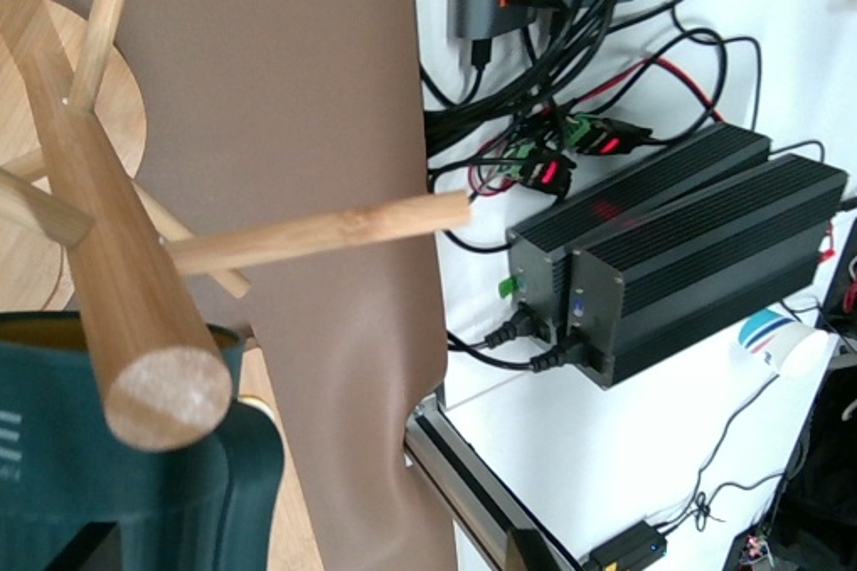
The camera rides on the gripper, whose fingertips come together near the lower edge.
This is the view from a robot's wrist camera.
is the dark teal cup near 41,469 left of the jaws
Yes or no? yes
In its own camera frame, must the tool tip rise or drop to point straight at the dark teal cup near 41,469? up
